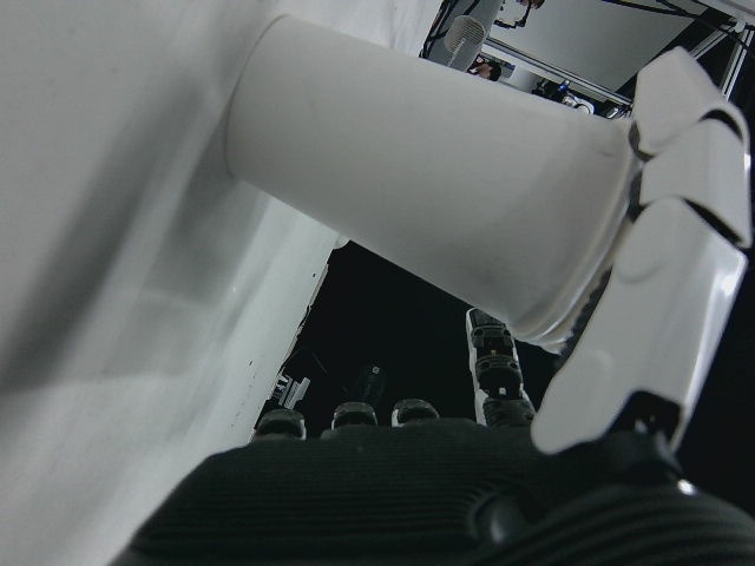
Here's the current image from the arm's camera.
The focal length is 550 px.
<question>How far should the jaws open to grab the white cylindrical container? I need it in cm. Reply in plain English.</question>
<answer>The white cylindrical container has a width of 5.6 cm.</answer>
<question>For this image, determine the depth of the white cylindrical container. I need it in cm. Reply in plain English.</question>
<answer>Relative to the camera, the white cylindrical container sits at a depth of 13.5 cm.</answer>
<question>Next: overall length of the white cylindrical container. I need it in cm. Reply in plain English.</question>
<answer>Judging from the image, the white cylindrical container is about 10.9 cm long.</answer>
